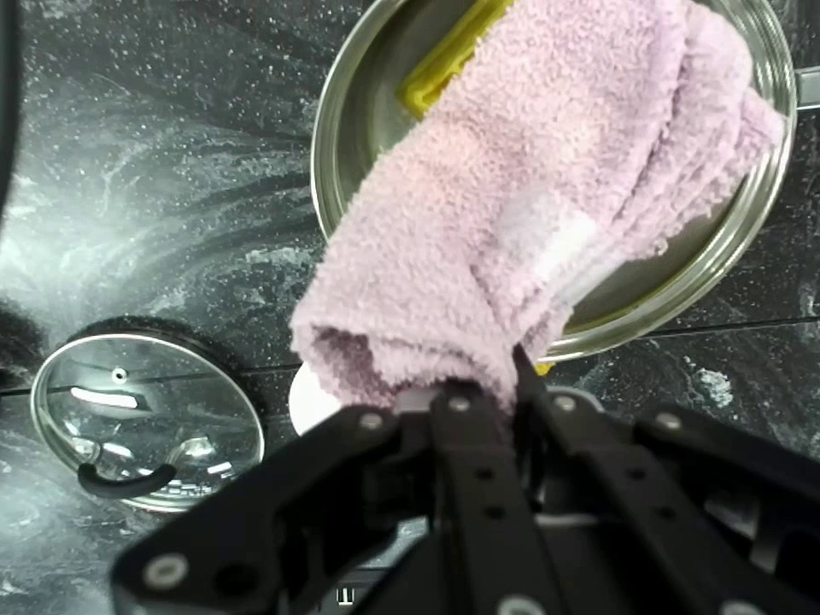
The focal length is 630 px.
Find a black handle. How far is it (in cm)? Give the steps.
Pixel: (120, 489)
Opposite edges: (78, 480), (169, 481)
Apparent span = sqrt((169 - 78)^2 + (481 - 480)^2) = 91 px
Physical span ≈ 5.8 cm
Distance from the camera = focal length * physical span / apparent span = 630 * 5.8 / 91 = 40.2 cm
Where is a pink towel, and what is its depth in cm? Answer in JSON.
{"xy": [599, 129], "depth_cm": 15.3}
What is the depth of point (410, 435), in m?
0.125
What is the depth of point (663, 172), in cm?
15.2
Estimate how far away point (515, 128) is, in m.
0.158
